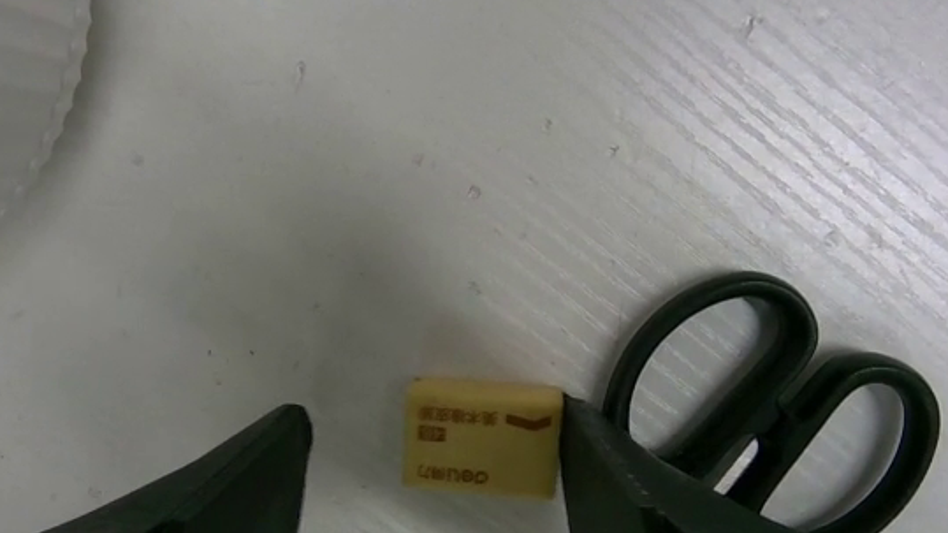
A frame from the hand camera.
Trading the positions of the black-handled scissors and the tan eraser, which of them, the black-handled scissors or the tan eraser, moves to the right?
the tan eraser

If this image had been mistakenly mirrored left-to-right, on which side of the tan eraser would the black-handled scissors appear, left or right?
left

